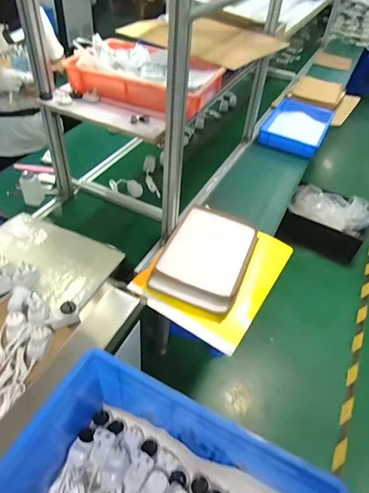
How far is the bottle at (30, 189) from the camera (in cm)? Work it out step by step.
Edge pixels: (25, 171), (37, 206)
True size ~ 13.3 cm
Size in the image = sqrt((37 - 25)**2 + (206 - 171)**2) = 37 px
Focal length ~ 350 px
Distance from the camera = focal length * true size / size in the image = 350 * 13.3 / 37 = 125.8 cm
